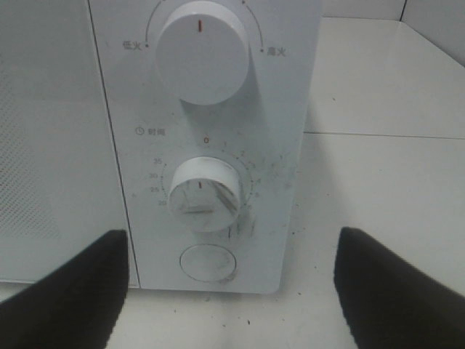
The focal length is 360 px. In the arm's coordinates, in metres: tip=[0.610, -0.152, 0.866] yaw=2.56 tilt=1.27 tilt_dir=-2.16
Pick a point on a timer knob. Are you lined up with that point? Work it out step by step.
Timer knob: pixel (204, 195)
Where the gripper would land, going straight down: below the image
Offset right in the image ≈ -0.012 m
Offset up in the image ≈ 0.054 m
Image right, in the arm's axes = (cos(yaw), sin(yaw)) = (cos(2.56), sin(2.56)) = (-0.836, 0.549)
Image up, in the arm's axes = (-sin(yaw), cos(yaw)) = (-0.549, -0.836)
Move = offset right × image right + offset up × image up = -0.012 × (-0.836, 0.549) + 0.054 × (-0.549, -0.836) = (-0.020, -0.052) m
Target = tip + move = (0.610, -0.152) + (-0.020, -0.052) = (0.590, -0.204) m
Distance to move = √((-0.020)² + (-0.052)²) = 0.056 m
Lined up (within 0.02 m)? 0.056 ≥ 0.02, so no
